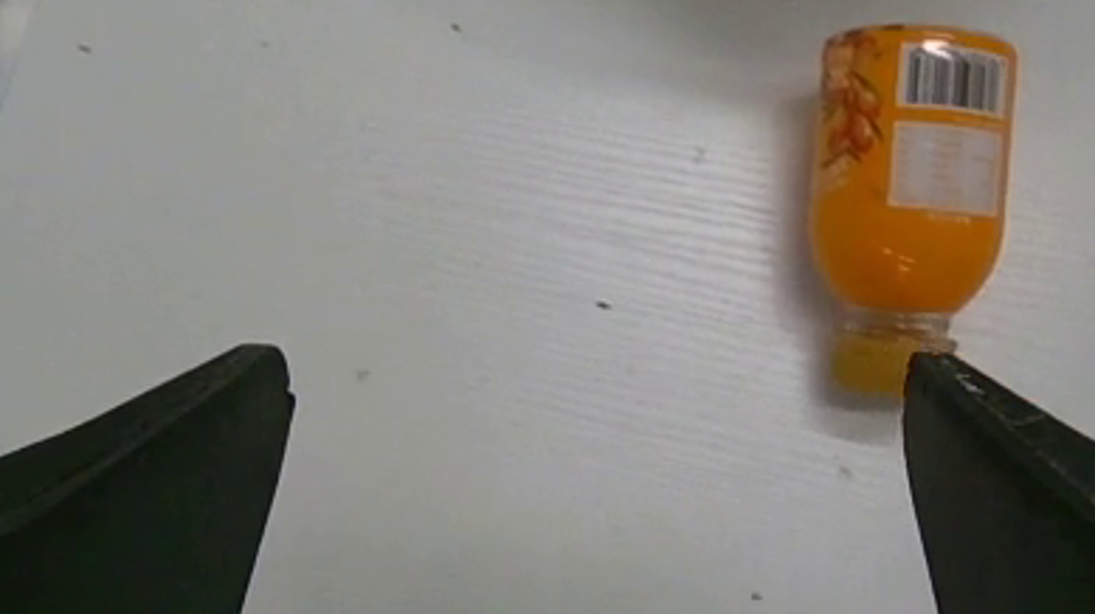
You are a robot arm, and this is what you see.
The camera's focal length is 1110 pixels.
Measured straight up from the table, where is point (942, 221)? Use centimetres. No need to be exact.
Relative to the table, the height of point (942, 221) is 6 centimeters.
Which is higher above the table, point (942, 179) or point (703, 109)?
Of point (942, 179) and point (703, 109), point (942, 179) is higher.
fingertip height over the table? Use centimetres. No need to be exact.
The tool tip's height over the table is 23 centimeters.
